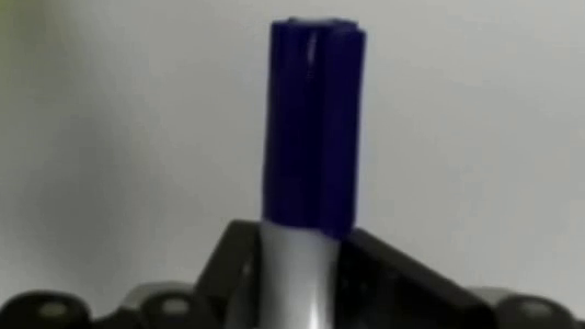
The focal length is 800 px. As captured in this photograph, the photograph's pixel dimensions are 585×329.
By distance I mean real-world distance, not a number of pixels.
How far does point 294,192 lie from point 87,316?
52mm

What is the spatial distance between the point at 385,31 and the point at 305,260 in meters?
0.09

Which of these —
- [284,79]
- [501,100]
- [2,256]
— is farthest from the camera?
[501,100]

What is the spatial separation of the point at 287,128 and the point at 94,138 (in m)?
0.07

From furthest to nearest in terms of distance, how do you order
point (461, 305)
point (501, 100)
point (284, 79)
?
point (501, 100) > point (284, 79) > point (461, 305)

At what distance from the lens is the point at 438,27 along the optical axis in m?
0.22

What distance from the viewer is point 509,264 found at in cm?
22.3

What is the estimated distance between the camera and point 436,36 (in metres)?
0.22

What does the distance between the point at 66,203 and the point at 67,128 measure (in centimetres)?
2.0

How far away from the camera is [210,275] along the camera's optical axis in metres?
0.14

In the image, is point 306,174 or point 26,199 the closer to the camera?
point 306,174

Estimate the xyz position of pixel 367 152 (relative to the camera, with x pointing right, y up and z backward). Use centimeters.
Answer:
(1.9, 0.3, -21.8)

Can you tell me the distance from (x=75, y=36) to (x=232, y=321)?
0.11 meters

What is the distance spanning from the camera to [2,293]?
20.3cm

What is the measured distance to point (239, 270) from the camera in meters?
0.14

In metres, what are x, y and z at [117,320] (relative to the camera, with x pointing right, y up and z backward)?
(-0.026, -0.023, -0.117)

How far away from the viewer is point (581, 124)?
8.92 inches

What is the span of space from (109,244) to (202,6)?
6.8 cm

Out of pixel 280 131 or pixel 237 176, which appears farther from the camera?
pixel 237 176

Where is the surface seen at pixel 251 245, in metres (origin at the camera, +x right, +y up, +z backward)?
(-0.008, -0.015, -0.154)

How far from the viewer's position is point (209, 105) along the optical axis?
0.21 m

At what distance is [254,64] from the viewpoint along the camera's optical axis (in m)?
0.21

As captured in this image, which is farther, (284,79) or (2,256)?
(2,256)
